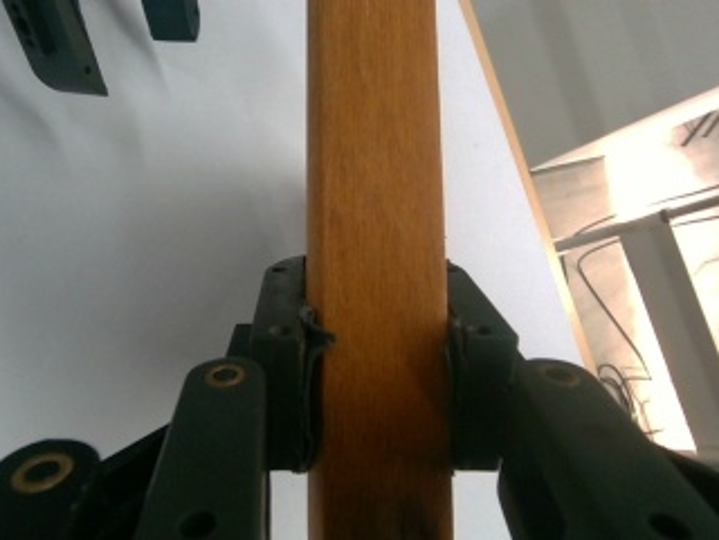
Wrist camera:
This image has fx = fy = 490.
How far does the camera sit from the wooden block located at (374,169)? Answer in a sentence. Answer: The depth is 87 mm.
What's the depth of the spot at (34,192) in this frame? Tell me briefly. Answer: 173 mm or so.
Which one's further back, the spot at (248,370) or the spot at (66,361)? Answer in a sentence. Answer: The spot at (66,361), it's more distant.
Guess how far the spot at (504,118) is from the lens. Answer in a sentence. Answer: The depth is 480 mm.
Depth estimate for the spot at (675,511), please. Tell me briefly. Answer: About 52 mm.
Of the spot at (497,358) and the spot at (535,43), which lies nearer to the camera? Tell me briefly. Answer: The spot at (497,358), by the look of it.
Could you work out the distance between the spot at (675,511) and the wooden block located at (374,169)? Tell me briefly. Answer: 63 mm or so.
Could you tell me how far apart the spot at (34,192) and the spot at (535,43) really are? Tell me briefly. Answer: 1815 mm or so.
